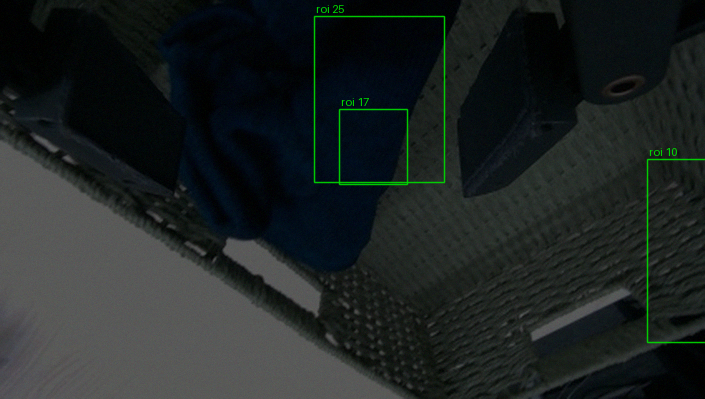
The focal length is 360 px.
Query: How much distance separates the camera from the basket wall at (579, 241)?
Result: 316 millimeters.
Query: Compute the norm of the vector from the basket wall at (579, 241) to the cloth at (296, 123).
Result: 290 millimeters.
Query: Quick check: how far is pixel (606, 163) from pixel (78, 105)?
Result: 341 millimeters.
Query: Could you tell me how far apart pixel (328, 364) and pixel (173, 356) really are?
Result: 182 millimeters.
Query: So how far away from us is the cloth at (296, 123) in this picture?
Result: 142 millimeters.
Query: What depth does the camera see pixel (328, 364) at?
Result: 433 millimeters.
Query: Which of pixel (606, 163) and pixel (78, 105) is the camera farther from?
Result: Pixel (606, 163).
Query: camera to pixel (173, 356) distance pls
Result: 422 millimeters.
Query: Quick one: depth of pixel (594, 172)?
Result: 295 millimeters.
